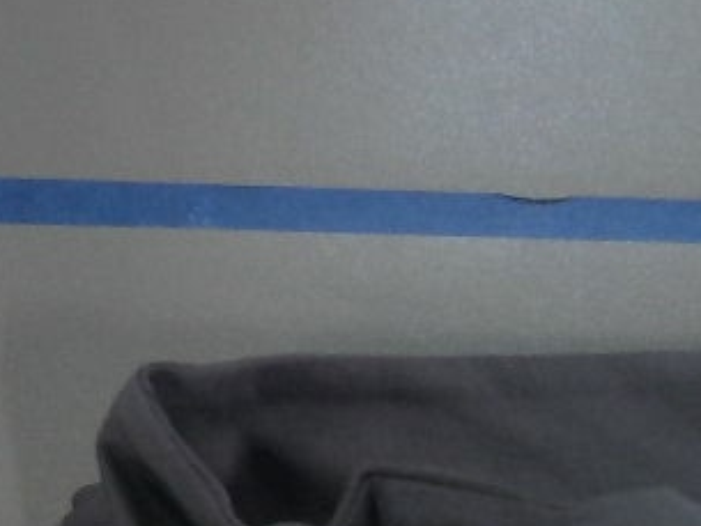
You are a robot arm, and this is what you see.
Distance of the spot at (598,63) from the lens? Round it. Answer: The camera is 25 centimetres from the spot at (598,63).
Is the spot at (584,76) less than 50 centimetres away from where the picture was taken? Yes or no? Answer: yes
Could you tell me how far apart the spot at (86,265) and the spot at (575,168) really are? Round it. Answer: About 11 centimetres apart.
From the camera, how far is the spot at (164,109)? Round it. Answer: The depth is 23 centimetres.
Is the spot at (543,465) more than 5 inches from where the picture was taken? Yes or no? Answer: yes
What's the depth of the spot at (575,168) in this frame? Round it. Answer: 24 centimetres from the camera.
